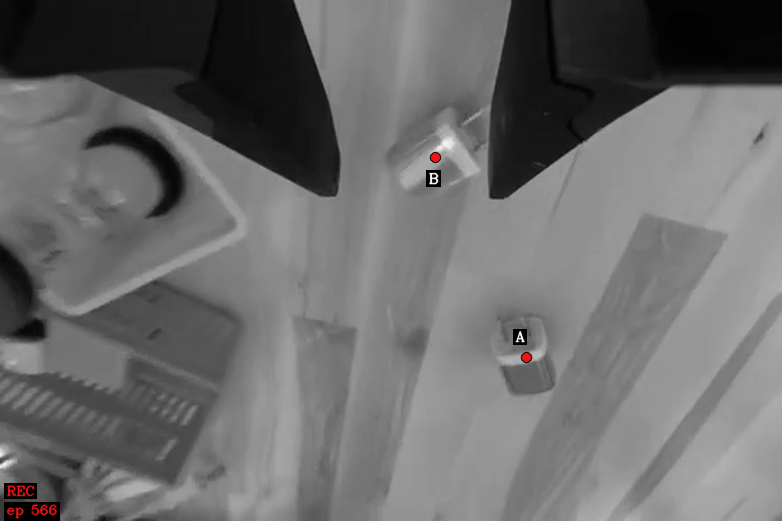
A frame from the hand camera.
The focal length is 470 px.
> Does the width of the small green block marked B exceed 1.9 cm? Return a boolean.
True
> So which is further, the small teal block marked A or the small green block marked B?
small teal block
